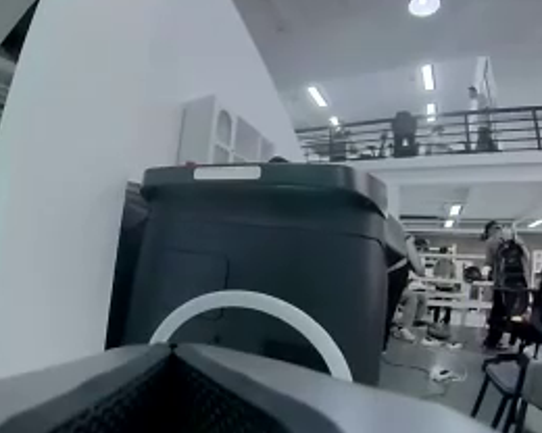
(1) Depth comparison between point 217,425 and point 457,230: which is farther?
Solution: Point 457,230
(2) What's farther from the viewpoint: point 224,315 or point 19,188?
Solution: Point 224,315
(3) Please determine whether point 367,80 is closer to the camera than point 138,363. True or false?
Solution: False
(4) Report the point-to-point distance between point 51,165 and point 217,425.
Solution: 0.553 m
